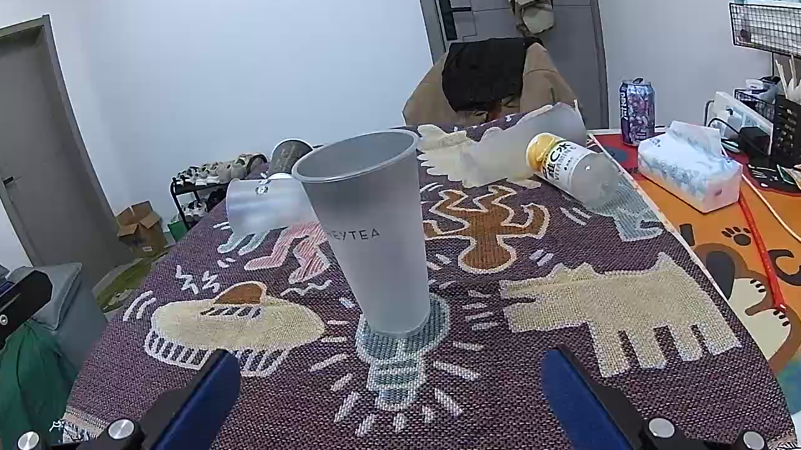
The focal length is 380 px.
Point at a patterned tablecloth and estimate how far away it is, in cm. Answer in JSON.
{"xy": [514, 373], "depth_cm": 25.0}
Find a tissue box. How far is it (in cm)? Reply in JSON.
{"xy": [688, 174], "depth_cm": 35.6}
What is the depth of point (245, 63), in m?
1.876
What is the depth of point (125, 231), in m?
2.383
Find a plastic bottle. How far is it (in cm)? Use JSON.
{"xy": [573, 168], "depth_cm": 40.0}
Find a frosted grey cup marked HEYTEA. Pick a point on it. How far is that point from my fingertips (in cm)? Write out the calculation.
Where the fingertips would meet: pixel (391, 345), depth: about 12.9 cm
Frosted grey cup marked HEYTEA: pixel (374, 237), depth: about 25.0 cm
Ahead = object depth - fingertip depth = 25.0 - 12.9 = 12.1 cm
Right of the fingertips: about -1.0 cm
Down from the fingertips: about -3.8 cm
Straight-line distance = sqrt(ahead^2 + right^2 + down^2) = sqrt(12.1^2 + (-1.0)^2 + (-3.8)^2) = 12.7 cm
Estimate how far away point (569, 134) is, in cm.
49.6
